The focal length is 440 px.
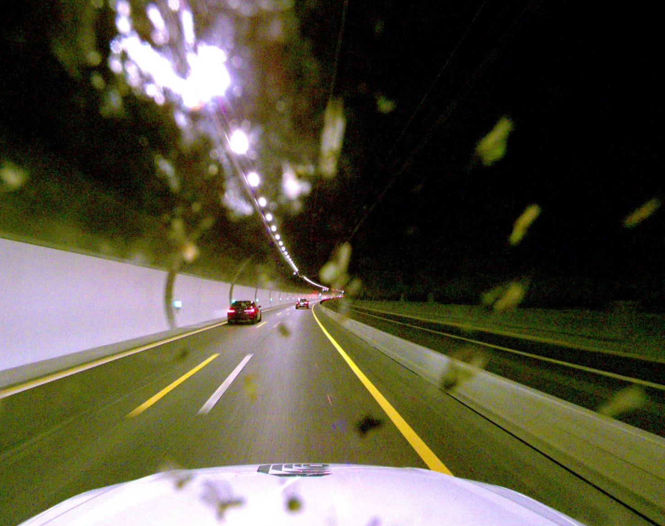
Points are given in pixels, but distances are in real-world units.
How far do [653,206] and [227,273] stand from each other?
30.8 metres

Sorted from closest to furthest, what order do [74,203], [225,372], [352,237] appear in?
[225,372] → [74,203] → [352,237]

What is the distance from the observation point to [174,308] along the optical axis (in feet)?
77.7

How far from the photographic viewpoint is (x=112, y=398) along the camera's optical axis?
6.60 metres

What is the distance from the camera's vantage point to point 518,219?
1881 centimetres

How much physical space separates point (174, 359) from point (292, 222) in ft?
90.8

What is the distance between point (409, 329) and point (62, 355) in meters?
14.2

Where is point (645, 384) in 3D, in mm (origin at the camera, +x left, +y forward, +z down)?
(-5107, 7784, 2005)

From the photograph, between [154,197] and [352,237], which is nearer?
[154,197]

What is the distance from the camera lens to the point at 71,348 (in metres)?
12.3

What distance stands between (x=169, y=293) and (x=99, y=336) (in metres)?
8.88

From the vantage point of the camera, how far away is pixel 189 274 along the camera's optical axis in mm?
26178

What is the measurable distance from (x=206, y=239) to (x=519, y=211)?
53.7 ft

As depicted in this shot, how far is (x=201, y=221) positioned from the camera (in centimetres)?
2231

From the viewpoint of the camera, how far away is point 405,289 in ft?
140

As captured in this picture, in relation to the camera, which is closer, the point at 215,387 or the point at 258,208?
the point at 215,387

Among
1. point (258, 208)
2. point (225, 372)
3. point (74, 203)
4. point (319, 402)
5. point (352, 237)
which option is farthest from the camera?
point (352, 237)

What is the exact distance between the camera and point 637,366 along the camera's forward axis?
9655 mm

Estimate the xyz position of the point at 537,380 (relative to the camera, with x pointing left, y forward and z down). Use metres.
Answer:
(-3.53, 8.06, 2.06)

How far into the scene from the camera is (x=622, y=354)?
37.2 ft

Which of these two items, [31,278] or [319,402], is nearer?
[319,402]

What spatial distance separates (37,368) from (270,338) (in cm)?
877

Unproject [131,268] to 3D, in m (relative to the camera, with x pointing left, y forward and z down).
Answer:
(8.33, 17.37, 0.22)
